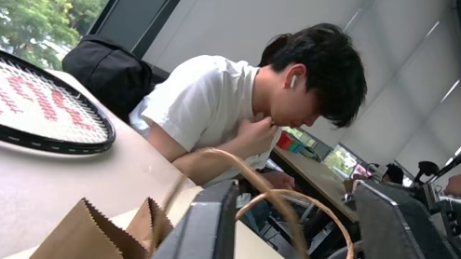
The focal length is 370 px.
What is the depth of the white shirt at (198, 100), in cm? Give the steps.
Real span ≈ 21.9 cm
Opposite edges: (172, 73), (233, 137)
Span in the image = √((233 - 172)² + (137 - 73)²) = 88 px
Depth = focal length · real span / span in the image = 370 · 21.9 / 88 = 92.1 cm
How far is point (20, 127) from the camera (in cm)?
48.5
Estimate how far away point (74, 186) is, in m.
0.47
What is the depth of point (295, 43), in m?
0.88
